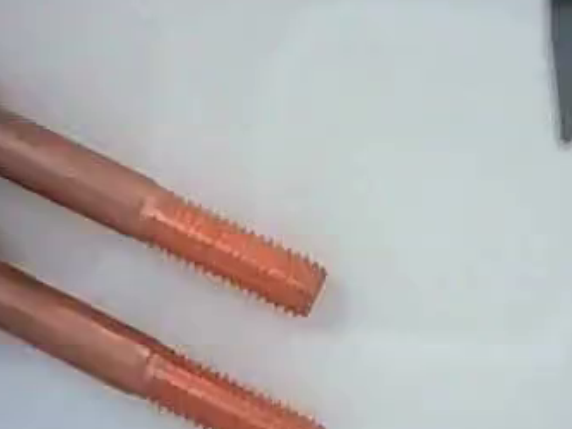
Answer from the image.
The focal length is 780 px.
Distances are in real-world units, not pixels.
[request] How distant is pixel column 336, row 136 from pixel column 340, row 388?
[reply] 7.5 cm.
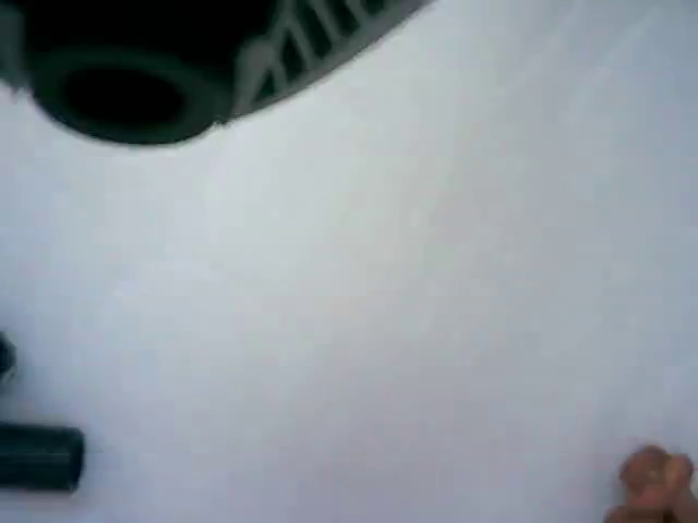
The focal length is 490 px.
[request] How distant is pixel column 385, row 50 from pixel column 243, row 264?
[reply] 16.9 cm.
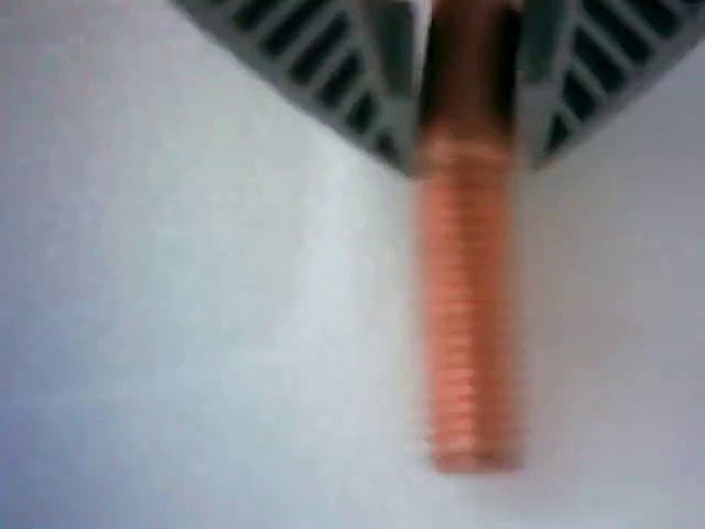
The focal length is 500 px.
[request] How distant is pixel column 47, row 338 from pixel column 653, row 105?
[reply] 16.0 cm.
